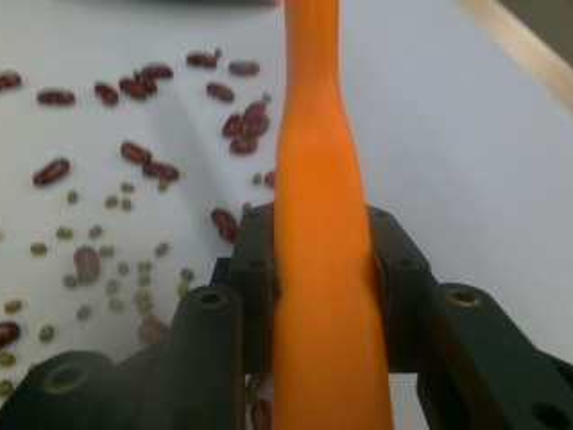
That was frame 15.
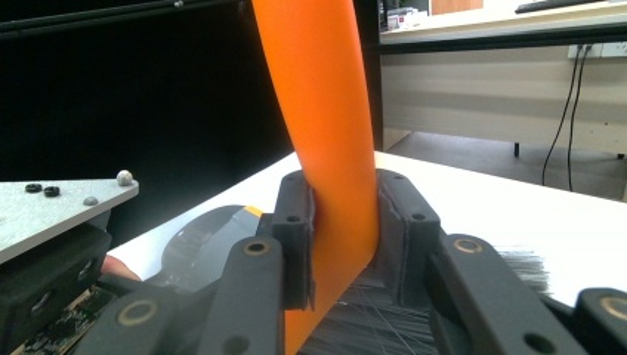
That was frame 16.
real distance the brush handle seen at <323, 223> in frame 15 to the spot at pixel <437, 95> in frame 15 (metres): 0.207
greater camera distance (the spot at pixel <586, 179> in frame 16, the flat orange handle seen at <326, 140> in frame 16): spot at pixel <586, 179> in frame 16
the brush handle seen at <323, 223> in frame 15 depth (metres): 0.084
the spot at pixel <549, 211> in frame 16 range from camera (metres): 0.370
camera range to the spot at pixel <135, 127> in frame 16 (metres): 1.129
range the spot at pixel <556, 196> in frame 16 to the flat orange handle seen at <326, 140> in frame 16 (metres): 0.428
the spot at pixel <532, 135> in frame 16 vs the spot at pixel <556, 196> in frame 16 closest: spot at pixel <556, 196> in frame 16
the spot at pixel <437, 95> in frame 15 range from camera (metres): 0.253
